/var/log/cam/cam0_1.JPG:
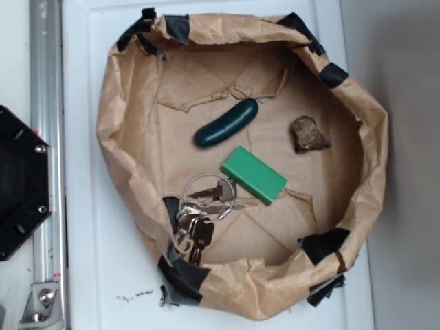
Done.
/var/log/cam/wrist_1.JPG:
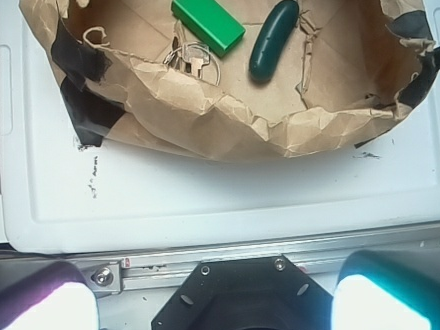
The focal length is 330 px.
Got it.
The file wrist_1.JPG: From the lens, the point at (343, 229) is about 13.4 in away.
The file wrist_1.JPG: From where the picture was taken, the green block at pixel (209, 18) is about 12.4 in away.
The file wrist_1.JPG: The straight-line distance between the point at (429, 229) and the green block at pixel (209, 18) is 12.3 in.
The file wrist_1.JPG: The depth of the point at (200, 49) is 12.7 in.
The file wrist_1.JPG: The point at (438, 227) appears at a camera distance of 13.7 in.
